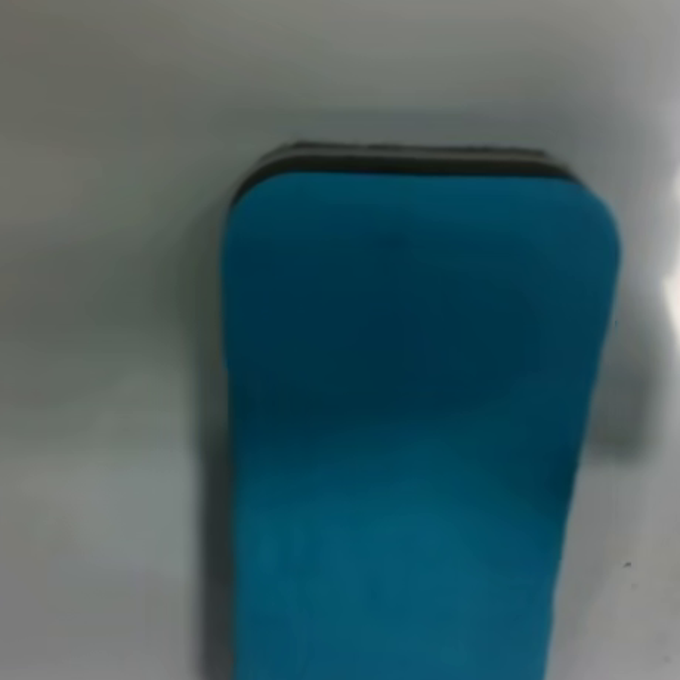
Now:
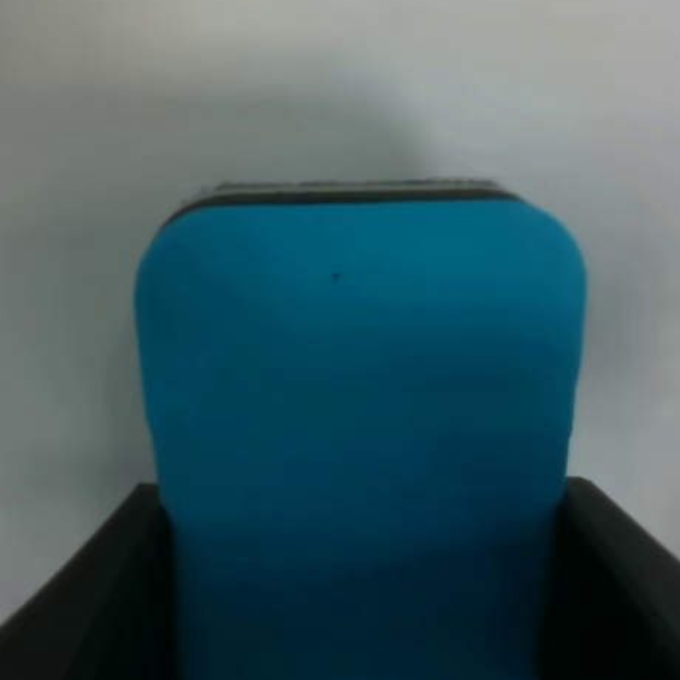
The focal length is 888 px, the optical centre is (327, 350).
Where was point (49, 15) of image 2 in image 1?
out of view
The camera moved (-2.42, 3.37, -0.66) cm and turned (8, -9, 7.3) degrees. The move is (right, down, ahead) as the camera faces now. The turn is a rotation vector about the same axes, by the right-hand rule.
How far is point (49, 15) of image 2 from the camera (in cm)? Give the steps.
In image 1: out of view, so can't triangulate
Estimated depth ≈ 15.0 cm
